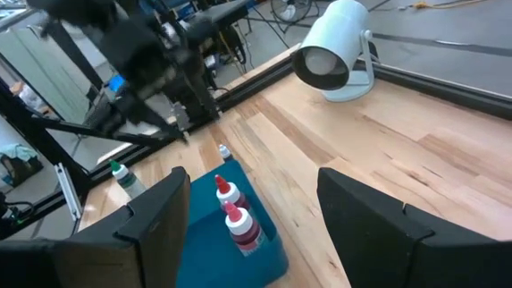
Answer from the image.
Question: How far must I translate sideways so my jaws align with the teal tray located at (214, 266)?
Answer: I'd say 1.1 in left.

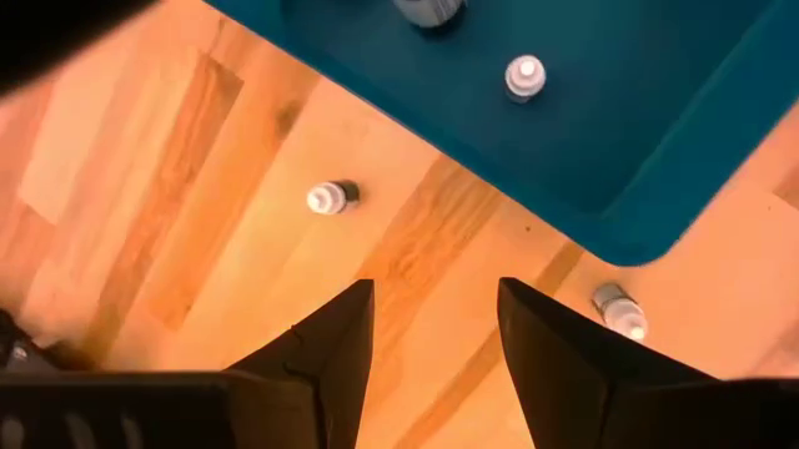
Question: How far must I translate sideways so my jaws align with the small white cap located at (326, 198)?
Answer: I'd say 2.2 in left.

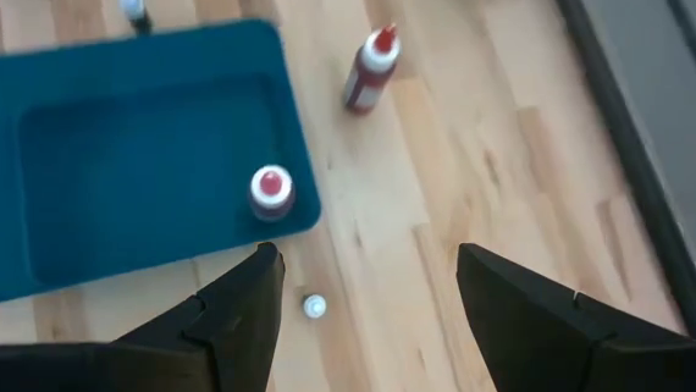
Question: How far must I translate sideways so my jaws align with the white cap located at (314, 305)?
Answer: I'd say 1.1 in left.

